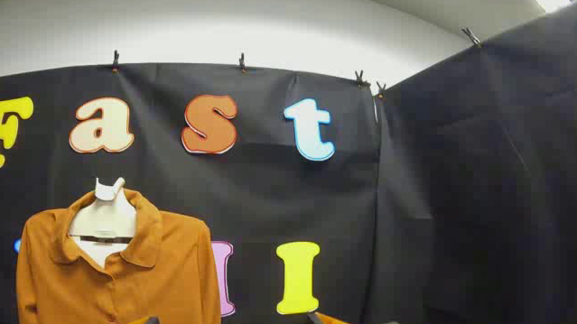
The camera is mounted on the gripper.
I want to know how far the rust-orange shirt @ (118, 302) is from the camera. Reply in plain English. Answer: 16.6 inches or so.
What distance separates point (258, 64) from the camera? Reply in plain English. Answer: Looks like 48.0 inches.
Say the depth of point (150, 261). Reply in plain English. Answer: Looks like 18.5 inches.
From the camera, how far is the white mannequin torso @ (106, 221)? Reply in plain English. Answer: Around 18.9 inches.
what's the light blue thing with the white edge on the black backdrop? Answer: it's a cutout of the letter t.
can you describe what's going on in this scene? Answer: an orange collared shirt is displayed on a white form in front of a black fabric backdrop. colorful letter cutouts are stuck on the fabric, with the top row ending in a, s and t, and dark clips run along the top edge. a pale wall shows above the cloth.
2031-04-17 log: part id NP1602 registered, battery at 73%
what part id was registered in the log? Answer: NP1602
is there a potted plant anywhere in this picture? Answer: no, there's no potted plant in view.
